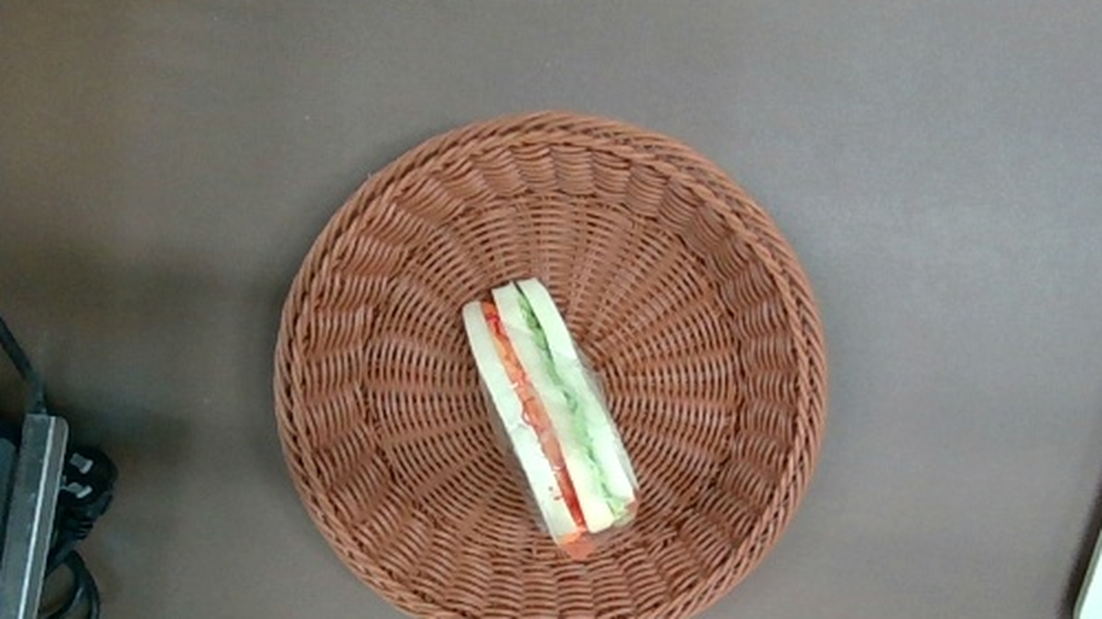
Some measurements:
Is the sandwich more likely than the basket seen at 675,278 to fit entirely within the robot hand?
yes
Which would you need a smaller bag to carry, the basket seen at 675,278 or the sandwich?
the sandwich
